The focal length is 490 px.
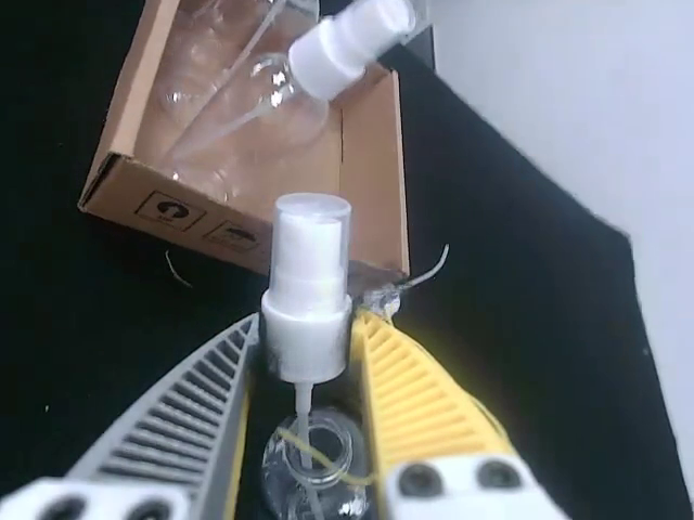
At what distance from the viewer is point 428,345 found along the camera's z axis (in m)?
0.337

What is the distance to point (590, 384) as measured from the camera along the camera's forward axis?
0.472 meters

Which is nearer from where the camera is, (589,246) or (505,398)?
(505,398)

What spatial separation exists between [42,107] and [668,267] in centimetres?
77.5

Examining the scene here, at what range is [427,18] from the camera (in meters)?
1.355

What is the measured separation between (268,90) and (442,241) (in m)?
0.245

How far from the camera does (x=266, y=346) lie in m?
0.122

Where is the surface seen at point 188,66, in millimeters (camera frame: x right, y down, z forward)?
(-84, -107, 283)

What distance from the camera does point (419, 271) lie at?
361 millimetres

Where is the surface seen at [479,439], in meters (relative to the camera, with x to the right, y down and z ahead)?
(0.025, 0.032, 0.086)

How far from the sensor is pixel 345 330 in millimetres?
122

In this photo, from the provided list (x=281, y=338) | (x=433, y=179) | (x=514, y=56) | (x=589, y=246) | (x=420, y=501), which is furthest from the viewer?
(x=514, y=56)

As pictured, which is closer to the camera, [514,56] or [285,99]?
[285,99]

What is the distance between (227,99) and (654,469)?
21.57 inches

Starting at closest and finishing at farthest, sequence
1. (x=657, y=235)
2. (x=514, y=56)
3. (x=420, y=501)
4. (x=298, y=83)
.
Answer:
(x=420, y=501)
(x=298, y=83)
(x=657, y=235)
(x=514, y=56)

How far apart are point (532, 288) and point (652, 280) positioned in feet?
1.191

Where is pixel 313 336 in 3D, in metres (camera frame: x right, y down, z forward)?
(-0.005, 0.020, 0.118)

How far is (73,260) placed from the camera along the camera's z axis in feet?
0.681

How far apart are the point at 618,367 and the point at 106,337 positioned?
52.4cm

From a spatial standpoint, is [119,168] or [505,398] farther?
[505,398]

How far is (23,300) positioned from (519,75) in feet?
3.354

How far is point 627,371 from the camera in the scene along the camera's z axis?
54.2cm

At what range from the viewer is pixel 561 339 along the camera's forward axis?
469 mm
